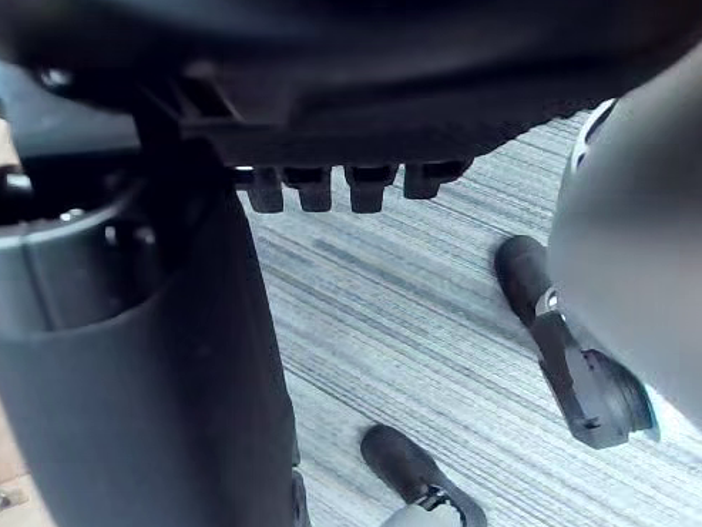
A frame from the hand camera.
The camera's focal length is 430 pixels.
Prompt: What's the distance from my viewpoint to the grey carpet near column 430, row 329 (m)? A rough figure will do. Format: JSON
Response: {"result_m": 0.61}

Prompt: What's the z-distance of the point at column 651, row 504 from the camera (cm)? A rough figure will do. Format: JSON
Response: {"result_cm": 54}

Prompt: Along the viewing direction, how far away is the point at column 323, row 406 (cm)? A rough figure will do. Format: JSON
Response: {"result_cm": 63}

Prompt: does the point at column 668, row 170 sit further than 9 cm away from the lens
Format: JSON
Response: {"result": true}

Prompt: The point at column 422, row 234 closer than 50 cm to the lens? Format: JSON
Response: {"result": false}

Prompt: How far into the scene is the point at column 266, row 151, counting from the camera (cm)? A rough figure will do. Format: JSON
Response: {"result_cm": 7}

